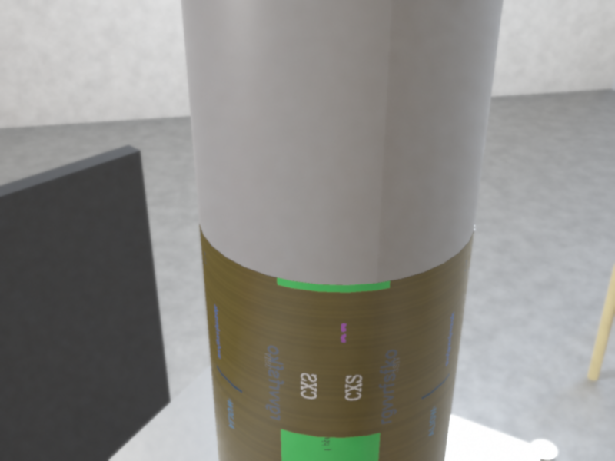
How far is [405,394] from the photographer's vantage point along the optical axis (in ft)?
0.74

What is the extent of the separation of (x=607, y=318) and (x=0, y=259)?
1.58 metres

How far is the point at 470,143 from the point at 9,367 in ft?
1.95

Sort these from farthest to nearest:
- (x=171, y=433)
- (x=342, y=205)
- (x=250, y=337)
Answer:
(x=171, y=433), (x=250, y=337), (x=342, y=205)

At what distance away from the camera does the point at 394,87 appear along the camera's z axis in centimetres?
17.4

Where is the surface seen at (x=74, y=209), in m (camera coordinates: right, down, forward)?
(-0.211, -0.019, 0.666)

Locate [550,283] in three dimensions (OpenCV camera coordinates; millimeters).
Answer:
(771, 169, 2332)

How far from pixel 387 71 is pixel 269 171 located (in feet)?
0.13

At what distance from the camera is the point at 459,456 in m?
0.35

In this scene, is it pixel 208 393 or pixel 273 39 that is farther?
pixel 208 393

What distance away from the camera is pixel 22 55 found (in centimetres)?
336.1

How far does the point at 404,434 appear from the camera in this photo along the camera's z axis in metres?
0.23

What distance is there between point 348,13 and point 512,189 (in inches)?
113.30

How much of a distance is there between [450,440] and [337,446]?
14.9cm

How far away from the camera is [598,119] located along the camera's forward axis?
3.60 m

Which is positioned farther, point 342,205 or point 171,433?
point 171,433

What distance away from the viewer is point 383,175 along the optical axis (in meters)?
0.18

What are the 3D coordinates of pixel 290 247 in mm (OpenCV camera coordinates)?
(-4, 4, 196)

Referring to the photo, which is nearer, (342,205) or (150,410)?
(342,205)

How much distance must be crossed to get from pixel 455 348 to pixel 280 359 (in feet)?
0.20

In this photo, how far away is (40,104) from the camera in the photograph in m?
3.48

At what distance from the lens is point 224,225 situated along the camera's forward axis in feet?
0.68

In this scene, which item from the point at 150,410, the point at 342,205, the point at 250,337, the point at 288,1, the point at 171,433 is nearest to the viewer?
the point at 288,1
